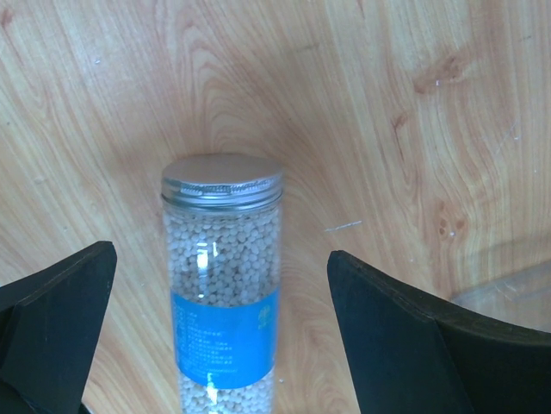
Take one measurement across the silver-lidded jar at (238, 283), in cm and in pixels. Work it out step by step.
Real size ≈ 5.3 cm
Edge pixels: (170, 283), (280, 283)
Apparent size = 280 - 170 = 110 px
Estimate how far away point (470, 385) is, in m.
0.064
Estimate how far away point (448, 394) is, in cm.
7.0
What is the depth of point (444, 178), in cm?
21.4
